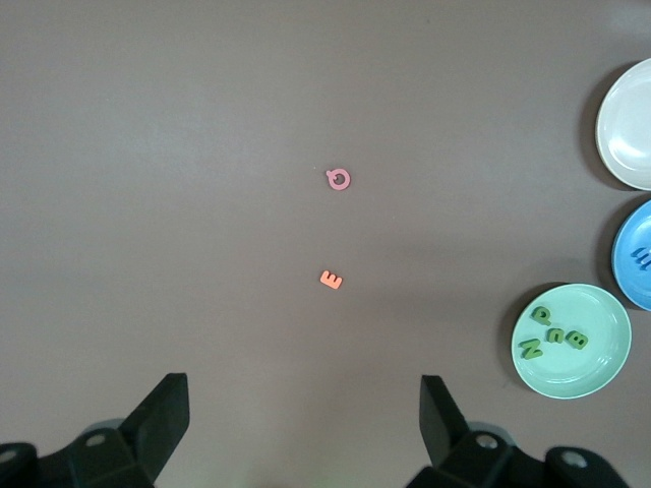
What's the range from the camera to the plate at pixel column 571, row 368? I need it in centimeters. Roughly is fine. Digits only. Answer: 67
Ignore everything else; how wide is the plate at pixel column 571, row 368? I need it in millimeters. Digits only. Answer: 197
